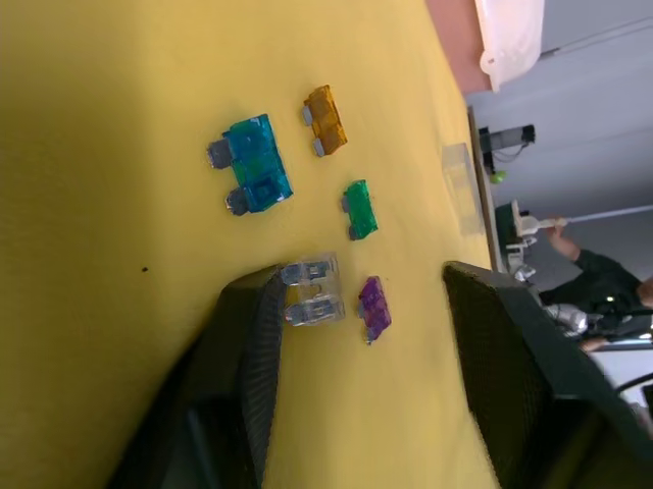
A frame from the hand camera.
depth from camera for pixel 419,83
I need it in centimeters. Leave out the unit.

30.3

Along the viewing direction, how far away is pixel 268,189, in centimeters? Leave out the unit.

8.7

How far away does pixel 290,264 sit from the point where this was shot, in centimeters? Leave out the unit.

9.5

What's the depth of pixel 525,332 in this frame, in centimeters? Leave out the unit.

6.1

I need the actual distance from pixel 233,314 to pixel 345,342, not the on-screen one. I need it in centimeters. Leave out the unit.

5.9

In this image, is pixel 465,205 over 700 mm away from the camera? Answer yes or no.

no

